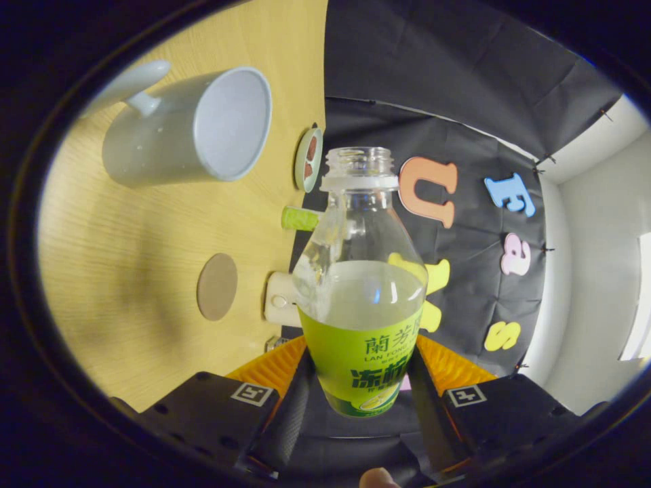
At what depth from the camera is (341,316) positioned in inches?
3.19

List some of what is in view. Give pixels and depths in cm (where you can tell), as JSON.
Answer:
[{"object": "round brown coaster", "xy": [217, 286], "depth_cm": 31.6}, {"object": "small green-rimmed dish", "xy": [308, 159]}, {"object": "clear plastic bottle", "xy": [361, 271]}, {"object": "white cup", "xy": [195, 129]}, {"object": "white block", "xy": [280, 298], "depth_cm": 45.6}, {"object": "wooden table", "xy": [127, 257]}]

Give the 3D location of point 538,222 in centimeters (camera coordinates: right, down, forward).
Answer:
(122.0, -16.0, 80.8)

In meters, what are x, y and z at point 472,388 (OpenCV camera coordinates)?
(0.055, 0.068, 0.053)

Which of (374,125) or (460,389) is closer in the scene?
(460,389)

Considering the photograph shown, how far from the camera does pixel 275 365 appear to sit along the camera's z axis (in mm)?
97

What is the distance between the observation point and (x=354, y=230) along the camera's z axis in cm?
8.6

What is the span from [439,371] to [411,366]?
28 millimetres

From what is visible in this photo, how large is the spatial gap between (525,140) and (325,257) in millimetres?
1481

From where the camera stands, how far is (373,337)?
0.261 ft

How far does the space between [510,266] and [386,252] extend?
113.2 cm

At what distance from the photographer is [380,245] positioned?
0.08m

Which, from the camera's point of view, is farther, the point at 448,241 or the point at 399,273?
the point at 448,241

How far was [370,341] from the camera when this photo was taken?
0.08m

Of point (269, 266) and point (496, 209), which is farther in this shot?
point (496, 209)

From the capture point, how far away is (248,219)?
40.3 centimetres

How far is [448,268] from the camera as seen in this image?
0.79m

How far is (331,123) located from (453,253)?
2.691ft
